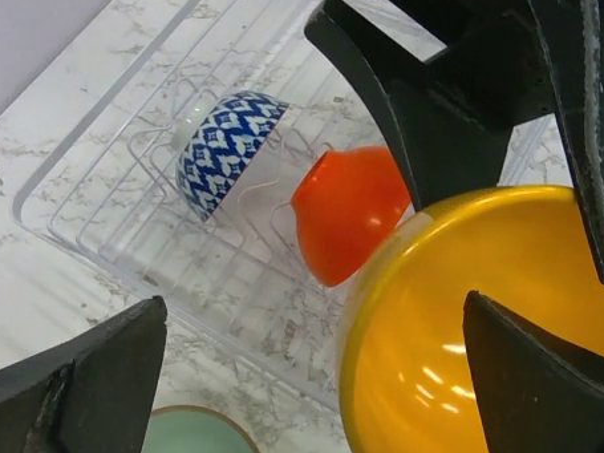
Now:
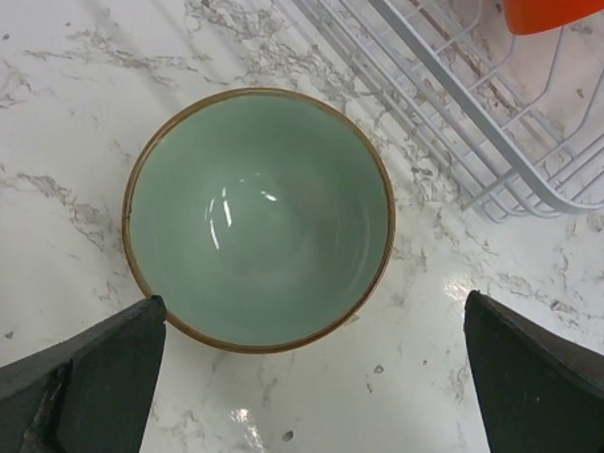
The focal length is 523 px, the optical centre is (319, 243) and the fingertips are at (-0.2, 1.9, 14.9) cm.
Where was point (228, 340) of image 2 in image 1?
out of view
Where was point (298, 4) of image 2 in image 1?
[179, 300]
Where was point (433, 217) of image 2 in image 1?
[328, 428]
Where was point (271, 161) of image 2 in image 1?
out of view
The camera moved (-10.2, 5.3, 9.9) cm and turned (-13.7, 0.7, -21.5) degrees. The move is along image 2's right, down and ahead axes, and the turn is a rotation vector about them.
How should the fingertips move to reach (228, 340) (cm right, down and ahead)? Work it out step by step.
Same point in image 1: out of view, so can't triangulate
Depth ≈ 21.8 cm
Right of the camera = (x − centre x) × depth / focal length = (228 − 319) × 21.8 / 523 = -3.8 cm
Down from the camera = (y − centre y) × depth / focal length = (340 − 243) × 21.8 / 523 = 4.0 cm
Offset = (right, down, depth) − fingertips = (-3.8, 4.0, 21.8) − (-0.2, 1.9, 14.9) = (-3.6, 2.1, 6.9) cm
Would the fingertips close on that exact spot? no
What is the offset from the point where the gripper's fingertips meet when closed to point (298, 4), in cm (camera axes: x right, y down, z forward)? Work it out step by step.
Same point in image 1: (179, 300)
Lens distortion: small
Corrected for the turn = (179, 300) rotated by (13.7, -0.7, 21.5) degrees = (182, 119)
Shift in x = 182 − 298 = -116 px
Pixels from centre = 182 − 319 = -137 px
Depth = (focal length × move right − pixels from centre × move ahead) / shift = (523 × (-10.2) − (-137) × 9.9) / (-116) = (-5334.6 − (-1356.3)) / (-116) = -3978.3 / (-116) = 34.3 cm
Right of the camera = (x − centre x) × depth / focal length = (298 − 319) × 34.3 / 523 = -1.4 cm
Down from the camera = (y − centre y) × depth / focal length = (4 − 243) × 34.3 / 523 = -15.7 cm
Offset = (right, down, depth) − fingertips = (-1.4, -15.7, 34.3) − (-0.2, 1.9, 14.9) = (-1.2, -17.6, 19.4) cm
Would the fingertips close on that exact spot? no
